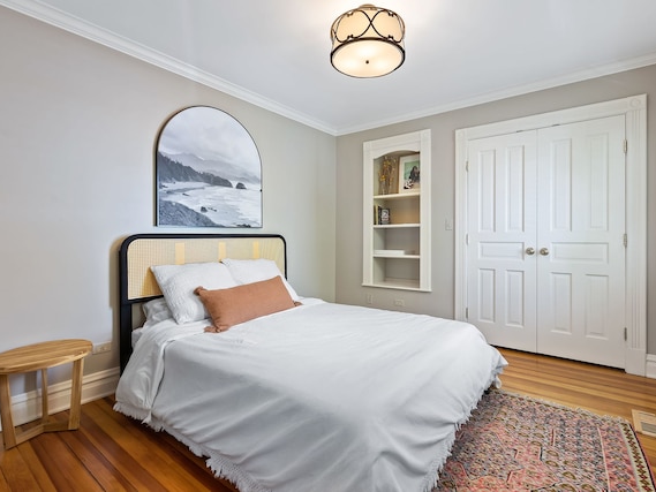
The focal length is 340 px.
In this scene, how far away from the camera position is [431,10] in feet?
6.82

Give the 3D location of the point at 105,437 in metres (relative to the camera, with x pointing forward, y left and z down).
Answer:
(1.95, 1.24, 1.07)

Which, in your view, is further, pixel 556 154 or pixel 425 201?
pixel 425 201

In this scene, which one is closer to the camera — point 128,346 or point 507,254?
point 128,346

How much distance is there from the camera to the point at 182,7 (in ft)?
6.98

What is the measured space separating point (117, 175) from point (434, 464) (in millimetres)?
2640

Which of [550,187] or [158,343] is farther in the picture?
[550,187]

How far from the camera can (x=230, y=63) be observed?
2.80m

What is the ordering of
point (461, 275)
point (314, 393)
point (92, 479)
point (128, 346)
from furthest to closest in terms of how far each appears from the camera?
1. point (461, 275)
2. point (128, 346)
3. point (92, 479)
4. point (314, 393)

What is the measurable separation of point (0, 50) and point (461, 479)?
132 inches

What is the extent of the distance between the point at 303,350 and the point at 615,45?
3102 millimetres

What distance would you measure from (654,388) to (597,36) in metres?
2.56

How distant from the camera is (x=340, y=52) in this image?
6.54 feet

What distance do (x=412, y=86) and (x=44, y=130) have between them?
283cm

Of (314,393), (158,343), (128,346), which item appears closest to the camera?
(314,393)

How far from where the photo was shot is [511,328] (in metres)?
3.23

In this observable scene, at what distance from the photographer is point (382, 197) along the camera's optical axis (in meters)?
4.08

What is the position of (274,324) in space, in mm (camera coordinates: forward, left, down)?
(2325, 356, 533)

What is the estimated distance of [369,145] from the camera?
415 centimetres

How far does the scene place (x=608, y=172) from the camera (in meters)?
2.73

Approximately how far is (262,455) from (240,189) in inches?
94.3

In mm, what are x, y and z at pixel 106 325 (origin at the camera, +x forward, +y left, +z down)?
(2468, 1559, 563)

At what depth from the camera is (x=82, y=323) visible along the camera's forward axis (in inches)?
92.5
